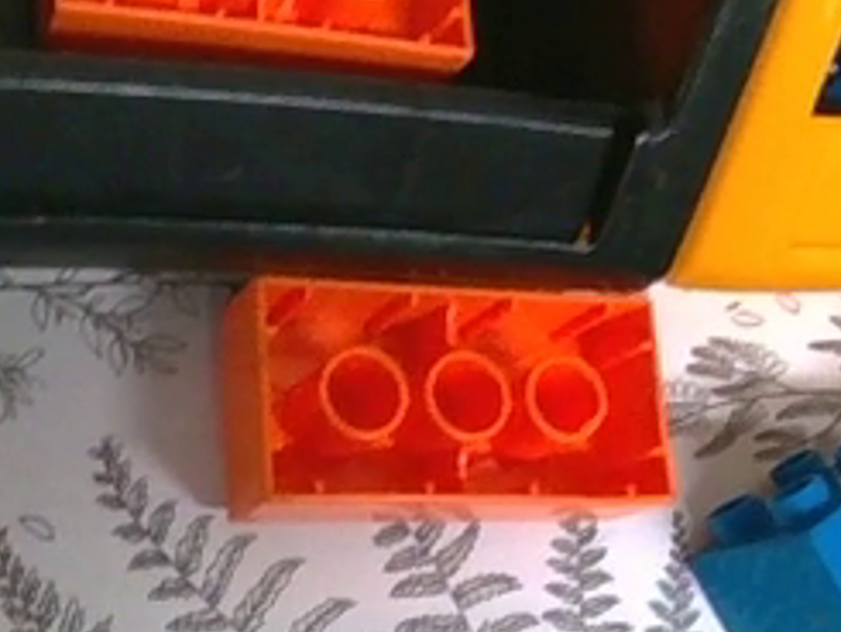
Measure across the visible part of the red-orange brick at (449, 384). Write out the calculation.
Real span: about 3.2 cm
Opposite edges: (449, 290), (449, 510)
Apparent span = 510 - 290 = 220 px
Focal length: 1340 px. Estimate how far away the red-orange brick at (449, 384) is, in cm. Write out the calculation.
Distance = focal length * real span / apparent span = 1340 * 3.2 / 220 = 19.5 cm
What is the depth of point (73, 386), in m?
0.194
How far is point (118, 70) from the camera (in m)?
0.162
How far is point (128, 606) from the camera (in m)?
0.187
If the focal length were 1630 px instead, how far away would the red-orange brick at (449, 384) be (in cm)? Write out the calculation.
Distance = focal length * real span / apparent span = 1630 * 3.2 / 220 = 23.7 cm
